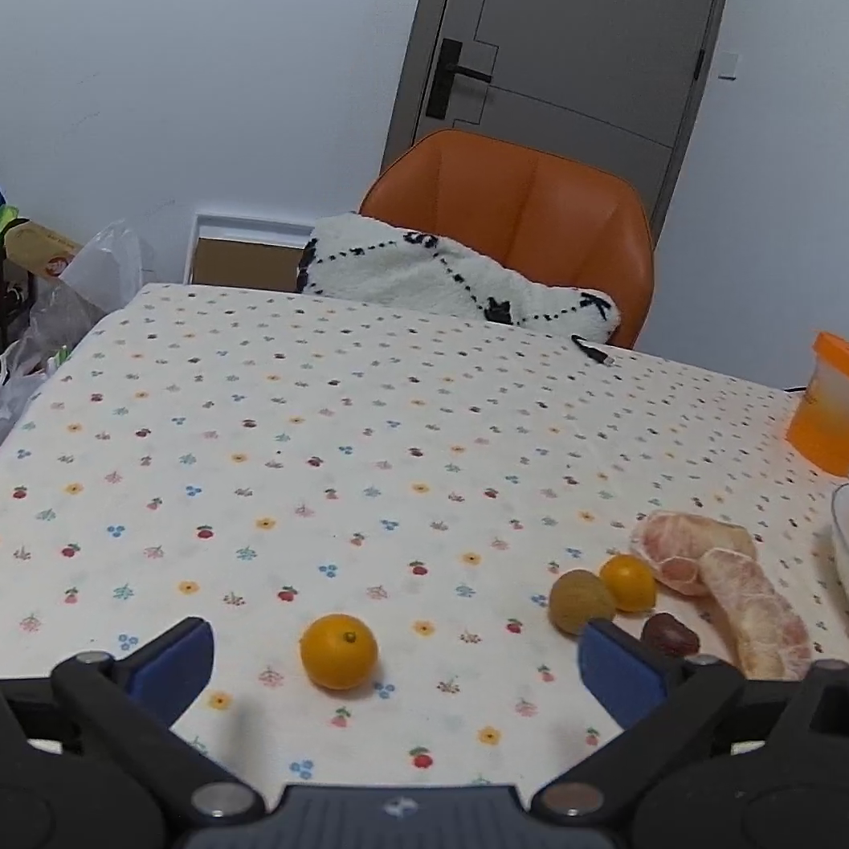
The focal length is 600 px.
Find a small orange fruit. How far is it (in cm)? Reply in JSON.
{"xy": [340, 647], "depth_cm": 17.9}
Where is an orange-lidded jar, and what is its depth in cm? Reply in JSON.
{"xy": [848, 393], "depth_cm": 39.8}
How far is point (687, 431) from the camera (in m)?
0.421
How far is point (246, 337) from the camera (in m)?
0.388
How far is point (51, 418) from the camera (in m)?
0.271
